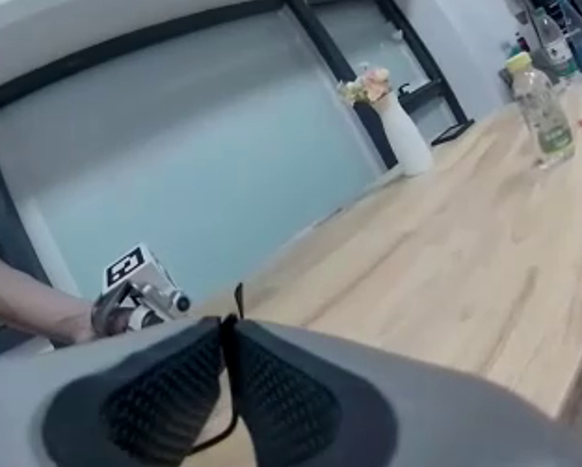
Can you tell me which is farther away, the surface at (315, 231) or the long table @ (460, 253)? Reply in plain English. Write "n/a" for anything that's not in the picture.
The surface at (315, 231) is farther.
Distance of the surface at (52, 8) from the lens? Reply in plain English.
513 mm or so.
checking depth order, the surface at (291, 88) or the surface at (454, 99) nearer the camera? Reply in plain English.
The surface at (291, 88), it seems.
